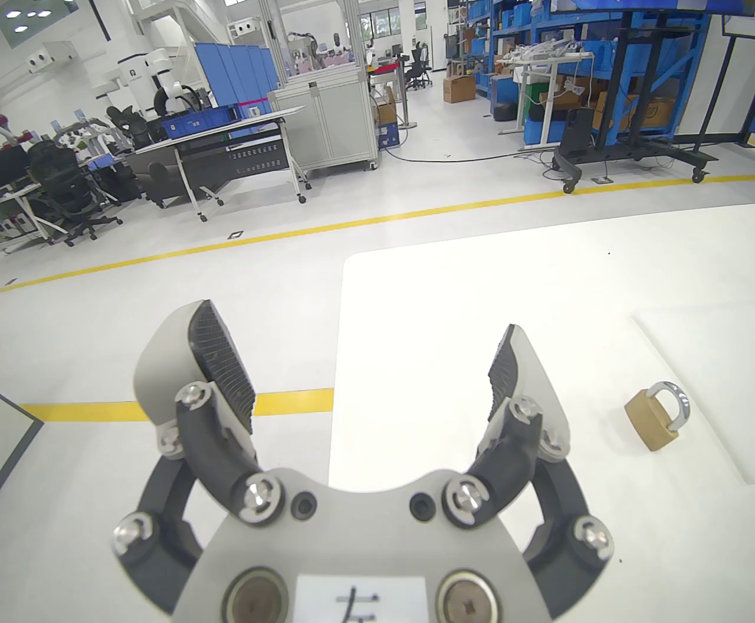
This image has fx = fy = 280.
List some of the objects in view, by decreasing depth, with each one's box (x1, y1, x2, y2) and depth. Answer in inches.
1. black office chair: [405, 42, 432, 90], 249.7 in
2. cardboard box: [444, 76, 476, 103], 197.2 in
3. blue plastic bin: [501, 10, 514, 28], 155.1 in
4. blue plastic bin: [488, 76, 518, 114], 148.7 in
5. blue plastic bin: [378, 122, 399, 149], 138.6 in
6. blue plastic bin: [513, 2, 531, 27], 134.0 in
7. cardboard box: [373, 86, 397, 126], 132.0 in
8. blue plastic bin: [524, 117, 566, 145], 105.4 in
9. white folding table: [498, 52, 594, 152], 105.4 in
10. white folding table: [135, 106, 310, 221], 98.1 in
11. blue plastic bin: [161, 104, 242, 139], 90.2 in
12. cardboard box: [593, 91, 675, 131], 85.8 in
13. black wheeled stand: [553, 12, 717, 194], 77.0 in
14. white folding table: [329, 205, 755, 623], 14.6 in
15. brass padlock: [625, 381, 690, 451], 9.0 in

